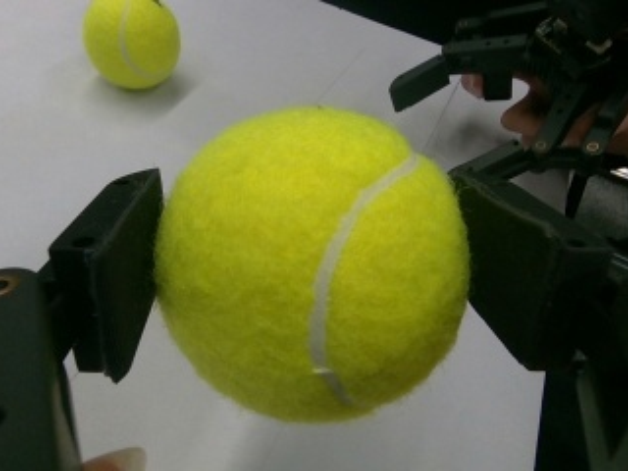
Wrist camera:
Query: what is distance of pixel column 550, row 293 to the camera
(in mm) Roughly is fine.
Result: 77
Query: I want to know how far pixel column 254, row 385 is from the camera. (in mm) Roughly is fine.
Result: 66
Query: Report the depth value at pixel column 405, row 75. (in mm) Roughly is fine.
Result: 291
